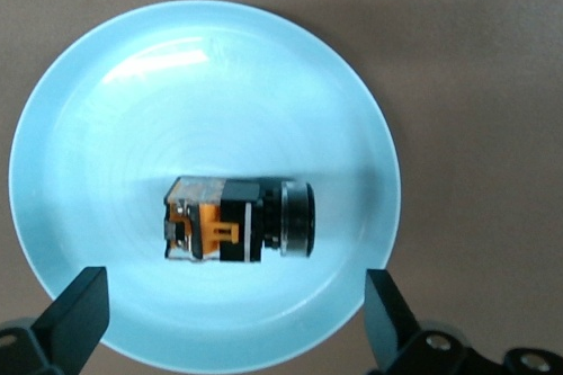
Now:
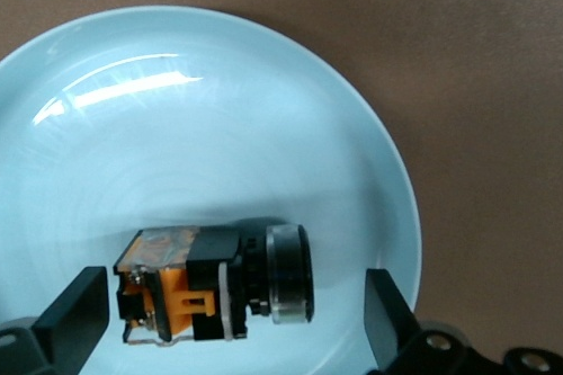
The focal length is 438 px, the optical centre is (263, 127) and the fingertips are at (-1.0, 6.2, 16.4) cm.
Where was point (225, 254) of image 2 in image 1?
[250, 197]
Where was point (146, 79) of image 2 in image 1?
[197, 56]
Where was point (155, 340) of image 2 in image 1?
[190, 258]
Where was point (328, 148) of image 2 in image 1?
[336, 127]
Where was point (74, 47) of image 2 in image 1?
[143, 25]
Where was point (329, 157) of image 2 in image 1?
[336, 134]
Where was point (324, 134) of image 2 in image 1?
[334, 116]
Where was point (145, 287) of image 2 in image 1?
[186, 217]
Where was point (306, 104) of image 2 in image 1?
[323, 89]
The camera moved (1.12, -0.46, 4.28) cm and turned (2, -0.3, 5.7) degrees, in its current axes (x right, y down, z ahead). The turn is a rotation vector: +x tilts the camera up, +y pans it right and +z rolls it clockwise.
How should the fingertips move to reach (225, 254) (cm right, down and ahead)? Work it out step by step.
Match in image 1: (250, 197)
Lens distortion: small
Corrected for the turn = (250, 197) rotated by (-2, 0.3, -5.7) degrees = (260, 214)
Shift in y = 214 - 254 = -40 px
Pixels from centre = 214 - 127 = 87 px
Depth = (focal length * move down - pixels from centre * move ahead) / shift = (438 * (-0.46) - 87 * 4.28) / (-40) = (-201.48 - 372.36) / (-40) = -573.84 / (-40) = 14.3 cm
Right of the camera = (x - centre x) * depth / focal length = (225 - 263) * 14.3 / 438 = -1.2 cm
Down from the camera = (y - centre y) * depth / focal length = (254 - 127) * 14.3 / 438 = 4.1 cm
From the fingertips = (right, down, depth) - fingertips = (-1.2, 4.1, 14.3) - (-1.0, 6.2, 16.4) = (-0.2, -2.1, -2.1) cm
Between the fingers? no
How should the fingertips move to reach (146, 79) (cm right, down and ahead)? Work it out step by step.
Match in image 1: (197, 56)
Lens distortion: small
Corrected for the turn = (197, 56) rotated by (-2, 0.3, -5.7) degrees = (194, 78)
Shift in x = 194 - 146 = 48 px
Pixels from centre = 194 - 263 = -69 px
Depth = (focal length * move right - pixels from centre * move ahead) / shift = (438 * 1.12 - (-69) * 4.28) / 48 = (490.56 - (-295.32)) / 48 = 785.88 / 48 = 16.4 cm
Right of the camera = (x - centre x) * depth / focal length = (146 - 263) * 16.4 / 438 = -4.4 cm
Down from the camera = (y - centre y) * depth / focal length = (79 - 127) * 16.4 / 438 = -1.8 cm
From the fingertips = (right, down, depth) - fingertips = (-4.4, -1.8, 16.4) - (-1.0, 6.2, 16.4) = (-3.4, -8.0, 0.0) cm
Between the fingers? no
